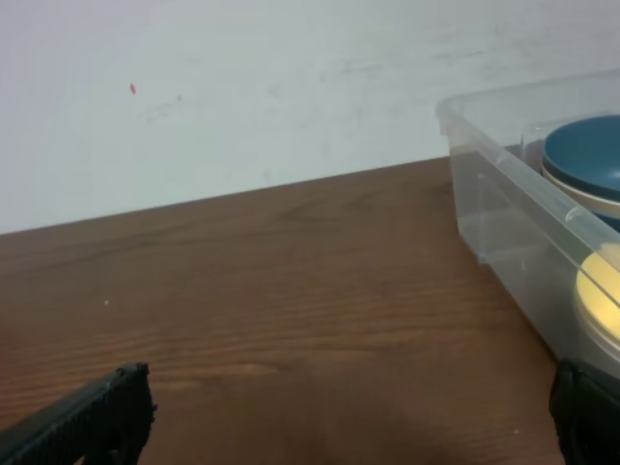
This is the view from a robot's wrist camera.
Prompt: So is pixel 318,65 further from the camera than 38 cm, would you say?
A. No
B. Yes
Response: B

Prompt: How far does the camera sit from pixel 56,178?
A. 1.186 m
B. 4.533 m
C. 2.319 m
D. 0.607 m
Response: D

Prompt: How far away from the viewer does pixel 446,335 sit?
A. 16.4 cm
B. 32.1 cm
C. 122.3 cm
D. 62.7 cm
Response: B

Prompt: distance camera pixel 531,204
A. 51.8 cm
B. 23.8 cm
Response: B

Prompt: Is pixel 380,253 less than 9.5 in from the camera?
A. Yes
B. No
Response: B

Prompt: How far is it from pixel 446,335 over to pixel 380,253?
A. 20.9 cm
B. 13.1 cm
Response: B

